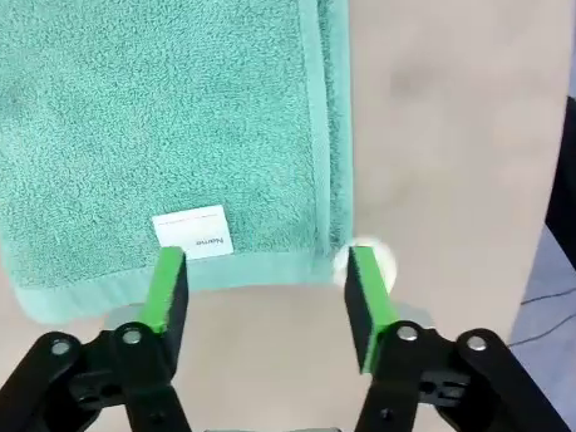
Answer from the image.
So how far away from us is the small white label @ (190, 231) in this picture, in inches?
8.7 inches
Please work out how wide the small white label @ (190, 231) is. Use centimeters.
3.5 centimeters
